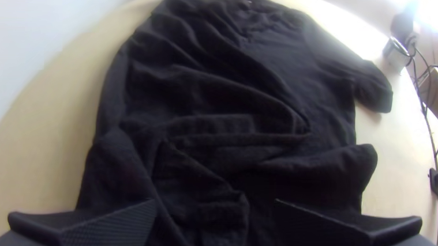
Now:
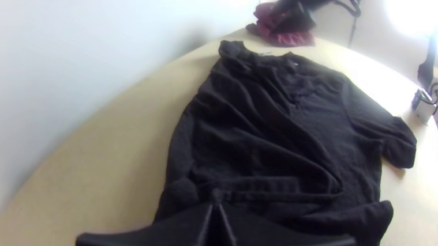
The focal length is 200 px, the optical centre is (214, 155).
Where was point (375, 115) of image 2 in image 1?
[343, 55]
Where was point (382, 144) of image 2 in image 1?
[353, 82]
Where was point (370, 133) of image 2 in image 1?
[339, 71]
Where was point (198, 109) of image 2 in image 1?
[133, 50]
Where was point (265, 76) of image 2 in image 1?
[212, 11]
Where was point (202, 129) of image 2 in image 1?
[135, 70]
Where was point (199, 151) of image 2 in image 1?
[131, 95]
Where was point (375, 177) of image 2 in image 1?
[349, 118]
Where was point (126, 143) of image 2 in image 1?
[57, 102]
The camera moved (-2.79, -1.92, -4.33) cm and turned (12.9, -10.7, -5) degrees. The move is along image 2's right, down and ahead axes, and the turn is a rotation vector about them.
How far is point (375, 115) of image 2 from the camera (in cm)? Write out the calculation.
Match in image 1: (343, 55)
Lens distortion: too large to triangulate
Depth by eye ≈ 30.0 cm
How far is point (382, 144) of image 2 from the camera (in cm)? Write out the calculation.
Match in image 1: (353, 82)
Lens distortion: too large to triangulate
Depth by eye ≈ 23.4 cm
